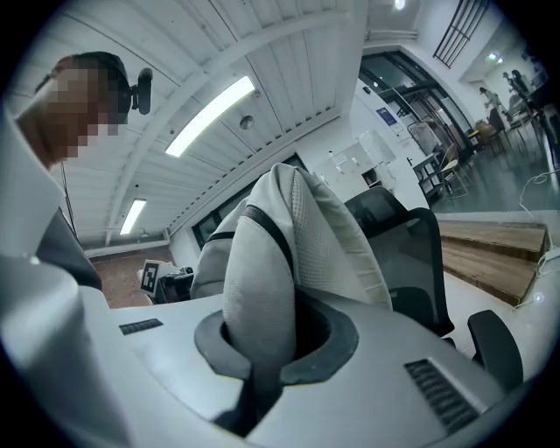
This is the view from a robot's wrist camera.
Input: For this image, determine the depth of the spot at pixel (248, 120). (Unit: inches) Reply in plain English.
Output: The spot at pixel (248, 120) has a depth from the camera of 52.8 inches.
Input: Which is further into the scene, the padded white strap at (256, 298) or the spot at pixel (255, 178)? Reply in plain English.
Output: Of the padded white strap at (256, 298) and the spot at pixel (255, 178), the one farther from the camera is the spot at pixel (255, 178).
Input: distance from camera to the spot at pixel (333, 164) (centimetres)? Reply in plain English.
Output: Along the camera's viewing axis, the spot at pixel (333, 164) is 186.8 centimetres out.
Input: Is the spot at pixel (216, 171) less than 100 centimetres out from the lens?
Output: no
